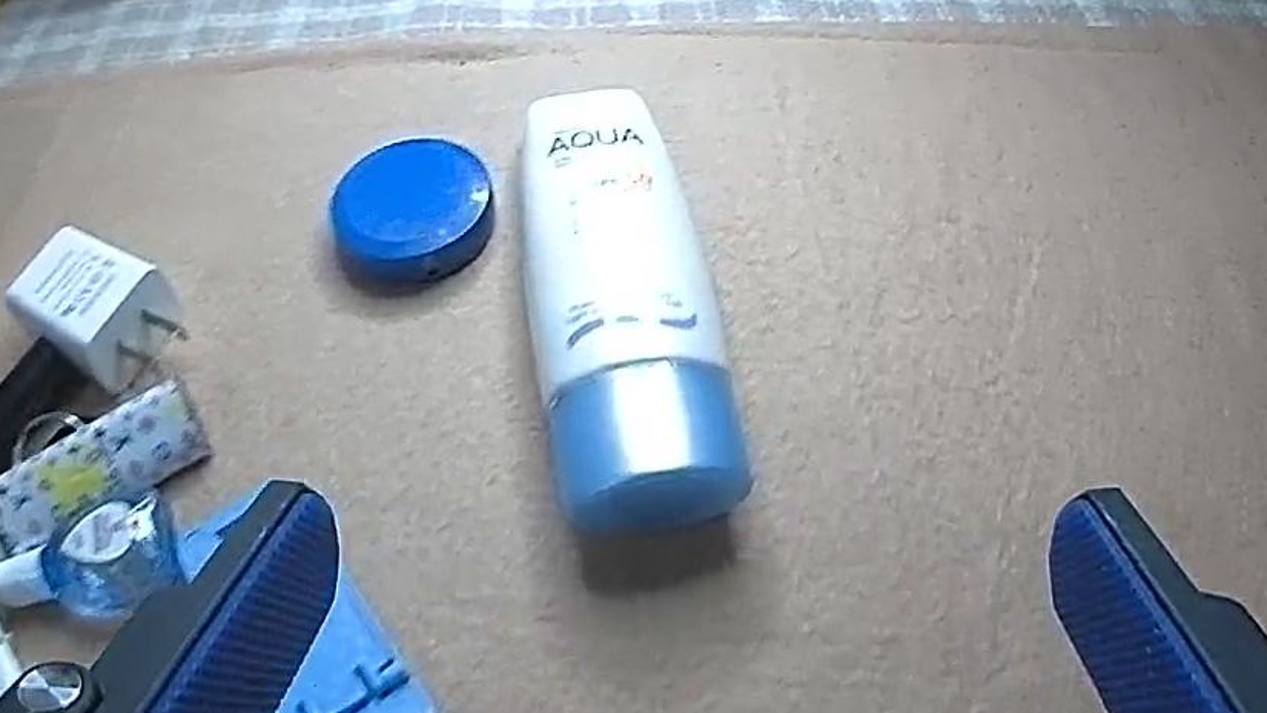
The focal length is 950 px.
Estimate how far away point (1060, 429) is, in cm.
23.2
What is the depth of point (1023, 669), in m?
0.190
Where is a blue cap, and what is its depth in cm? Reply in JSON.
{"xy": [650, 449], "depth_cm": 20.2}
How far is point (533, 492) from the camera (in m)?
0.222
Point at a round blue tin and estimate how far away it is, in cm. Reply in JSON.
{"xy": [410, 209], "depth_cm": 26.5}
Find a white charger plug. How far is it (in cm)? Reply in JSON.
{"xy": [88, 301], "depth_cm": 22.8}
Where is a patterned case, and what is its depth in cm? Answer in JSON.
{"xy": [103, 470], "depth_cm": 20.6}
